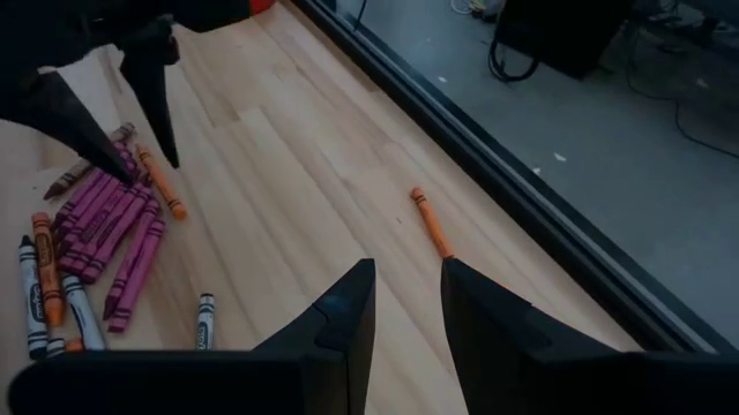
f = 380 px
(1) To pass between the orange crayon @ (165,188) and the silvery grey crayon @ (27,255) without going around either, which side of the silvery grey crayon @ (27,255) should the fingers skim past, left or right?
Solution: right
(2) For someone facing the camera, would it be right to tell them the orange crayon @ (165,188) is on their left compared to the silvery grey crayon @ (27,255)?
Solution: yes
